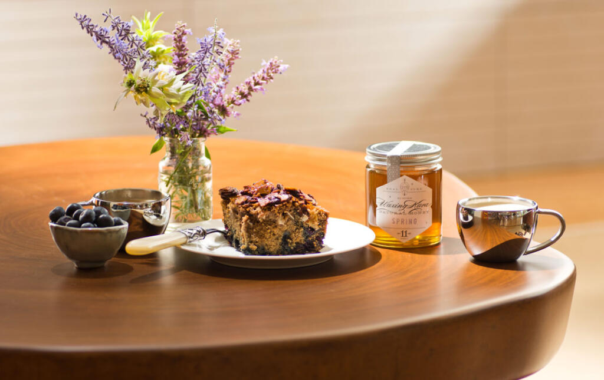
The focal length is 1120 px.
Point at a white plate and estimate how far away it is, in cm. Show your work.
Pixel: (332, 243)
Endpoints: (180, 247), (374, 237)
Apparent span = √((374 − 180)² + (247 − 237)²) = 194 px
Real span ≈ 17.2 cm
Depth = focal length × real span ÷ apparent span = 1120 × 17.2 ÷ 194 = 99.3 cm
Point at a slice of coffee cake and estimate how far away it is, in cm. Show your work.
Pixel: (273, 220)
Endpoints: (222, 210), (325, 230)
Apparent span = √((325 − 222)² + (230 − 210)²) = 105 px
Real span ≈ 9.1 cm
Depth = focal length × real span ÷ apparent span = 1120 × 9.1 ÷ 105 = 97.1 cm
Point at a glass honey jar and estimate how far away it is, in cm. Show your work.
Pixel: (403, 193)
Endpoints: (401, 141), (407, 247)
Apparent span = √((407 − 401)² + (247 − 141)²) = 106 px
Real span ≈ 9.7 cm
Depth = focal length × real span ÷ apparent span = 1120 × 9.7 ÷ 106 = 102.5 cm
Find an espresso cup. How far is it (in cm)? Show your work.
Pixel: (501, 227)
Endpoints: (458, 225), (565, 228)
Apparent span = √((565 − 458)² + (228 − 225)²) = 107 px
Real span ≈ 9.3 cm
Depth = focal length × real span ÷ apparent span = 1120 × 9.3 ÷ 107 = 97.3 cm
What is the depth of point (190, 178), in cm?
107.9
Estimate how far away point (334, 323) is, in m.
0.84
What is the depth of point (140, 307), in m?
0.88
